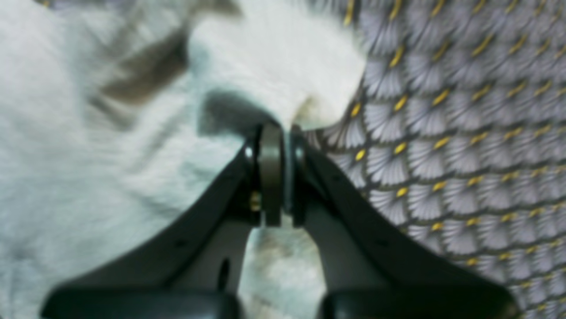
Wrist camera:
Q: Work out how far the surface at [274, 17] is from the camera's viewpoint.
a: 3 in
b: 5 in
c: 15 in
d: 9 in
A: b
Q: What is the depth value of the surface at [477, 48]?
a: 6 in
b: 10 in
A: a
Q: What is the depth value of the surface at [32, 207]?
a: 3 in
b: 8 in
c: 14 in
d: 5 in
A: d
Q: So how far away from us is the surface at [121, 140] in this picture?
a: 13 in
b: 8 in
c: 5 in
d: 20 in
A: c
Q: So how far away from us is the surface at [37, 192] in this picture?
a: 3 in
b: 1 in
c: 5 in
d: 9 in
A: c
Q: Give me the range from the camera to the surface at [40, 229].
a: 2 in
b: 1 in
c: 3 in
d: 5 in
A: d
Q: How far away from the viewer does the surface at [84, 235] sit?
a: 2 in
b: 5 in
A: b
